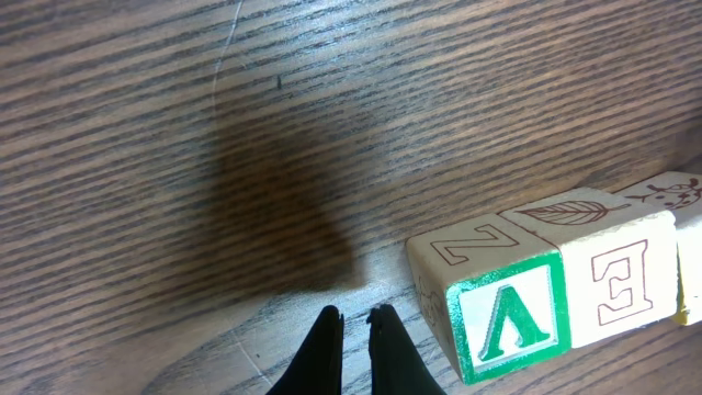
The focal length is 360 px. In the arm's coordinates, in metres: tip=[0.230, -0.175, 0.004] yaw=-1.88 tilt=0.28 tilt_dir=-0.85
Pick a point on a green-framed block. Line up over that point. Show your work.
Green-framed block: pixel (510, 318)
Going straight down, the gripper lands at: (342, 296)
Error right in the picture ≈ 0.036 m
Error up in the picture ≈ 0.007 m (measured parallel to the ground, though from here the point appears below the landing spot)
Picture right, in the arm's axes = (cos(yaw), sin(yaw)) = (cos(-1.88), sin(-1.88)) = (-0.304, -0.953)
Picture up, in the arm's axes = (-sin(yaw), cos(yaw)) = (0.953, -0.304)
Move = error right · picture right + error up · picture up = 0.036 · (-0.304, -0.953) + 0.007 · (0.953, -0.304) = (-0.004, -0.036) m
Target = tip + move = (0.230, -0.175) + (-0.004, -0.036) = (0.226, -0.211) m
Distance to move = √((-0.004)² + (-0.036)²) = 0.036 m
Lined up before the move (within 0.02 m)? 0.036 ≥ 0.02, so no
